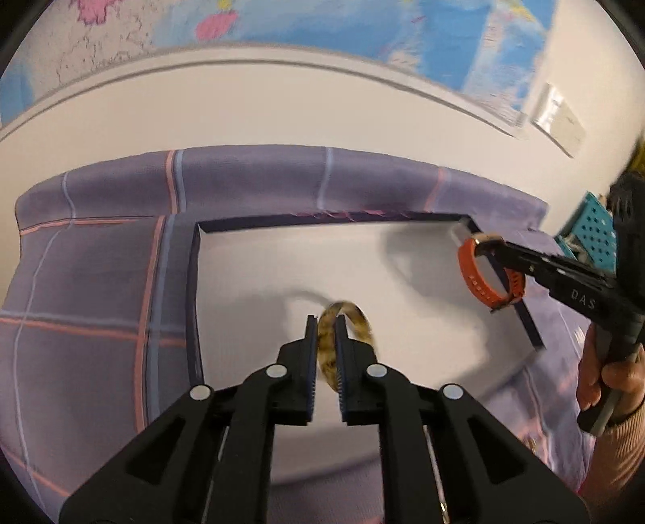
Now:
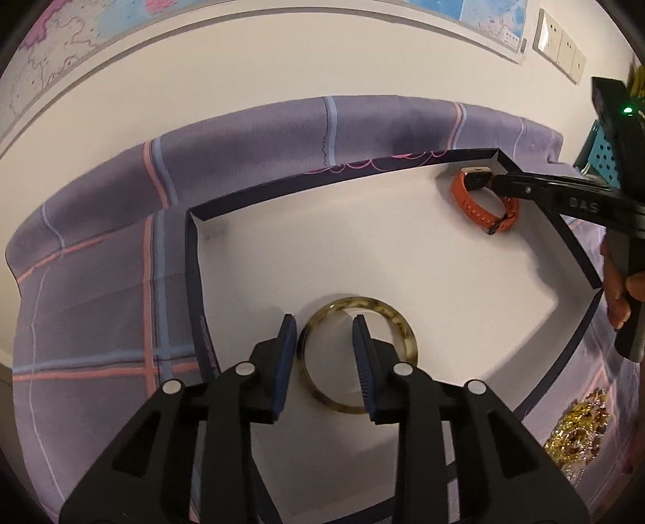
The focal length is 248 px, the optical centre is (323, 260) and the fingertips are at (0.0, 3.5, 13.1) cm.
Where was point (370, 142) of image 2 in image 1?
[355, 193]
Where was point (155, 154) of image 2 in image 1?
[176, 164]
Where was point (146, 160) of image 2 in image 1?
[168, 168]
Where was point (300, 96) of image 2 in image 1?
[305, 143]
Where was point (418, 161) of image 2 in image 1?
[388, 217]
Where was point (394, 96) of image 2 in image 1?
[385, 155]
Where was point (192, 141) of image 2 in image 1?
[208, 161]
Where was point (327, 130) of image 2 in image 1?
[321, 176]
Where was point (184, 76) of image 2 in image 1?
[213, 103]
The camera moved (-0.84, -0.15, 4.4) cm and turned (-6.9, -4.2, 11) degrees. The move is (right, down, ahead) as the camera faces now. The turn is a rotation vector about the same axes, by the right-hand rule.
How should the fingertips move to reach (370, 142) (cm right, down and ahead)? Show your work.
In image 1: (355, 193)
Lens distortion: too large to triangulate
Depth by eye ≈ 23.4 cm
Right of the camera ≈ 4.8 cm
Down from the camera ≈ -12.2 cm
From the fingertips = (right, down, depth) - fingertips = (4.8, -12.2, 23.4) - (0.0, 3.5, 13.1) = (4.8, -15.7, 10.3) cm
Between the fingers? no
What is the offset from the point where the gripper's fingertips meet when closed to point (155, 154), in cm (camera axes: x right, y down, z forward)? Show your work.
In image 1: (176, 164)
Lens distortion: too large to triangulate
Depth by eye ≈ 16.8 cm
Right of the camera ≈ -14.9 cm
Down from the camera ≈ -9.5 cm
From the fingertips = (right, down, depth) - fingertips = (-14.9, -9.5, 16.8) - (0.0, 3.5, 13.1) = (-14.9, -13.0, 3.7) cm
Between the fingers? no
